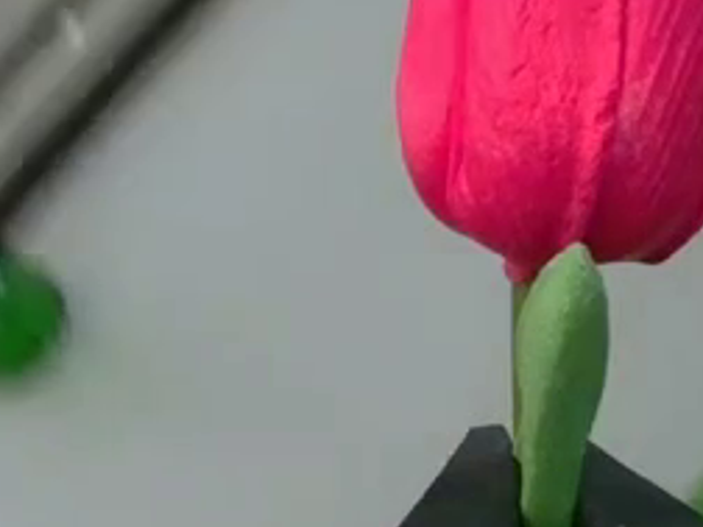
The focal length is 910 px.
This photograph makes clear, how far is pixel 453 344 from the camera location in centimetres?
37.8

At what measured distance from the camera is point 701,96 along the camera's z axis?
0.075 meters

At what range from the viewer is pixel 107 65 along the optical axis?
1.623 ft

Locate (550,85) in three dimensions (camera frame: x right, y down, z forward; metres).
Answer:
(0.016, -0.015, 0.074)

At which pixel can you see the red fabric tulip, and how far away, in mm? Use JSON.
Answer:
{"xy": [578, 32], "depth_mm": 73}

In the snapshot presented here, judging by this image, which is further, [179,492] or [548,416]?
[179,492]

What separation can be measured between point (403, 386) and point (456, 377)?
23 mm

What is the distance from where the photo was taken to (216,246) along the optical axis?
1.423 feet

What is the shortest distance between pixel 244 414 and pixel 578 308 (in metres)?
0.332

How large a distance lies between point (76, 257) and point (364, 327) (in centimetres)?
15.6

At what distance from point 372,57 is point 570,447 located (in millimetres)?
385

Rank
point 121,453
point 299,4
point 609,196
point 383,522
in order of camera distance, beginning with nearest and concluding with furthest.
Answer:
point 609,196 → point 383,522 → point 121,453 → point 299,4

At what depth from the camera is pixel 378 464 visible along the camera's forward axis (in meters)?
0.368

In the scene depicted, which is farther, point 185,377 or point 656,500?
point 185,377

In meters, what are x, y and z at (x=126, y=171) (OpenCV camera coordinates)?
(-0.111, -0.045, 0.468)

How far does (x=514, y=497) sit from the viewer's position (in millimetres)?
81

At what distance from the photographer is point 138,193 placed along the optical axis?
460mm

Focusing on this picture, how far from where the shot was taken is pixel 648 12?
0.237ft
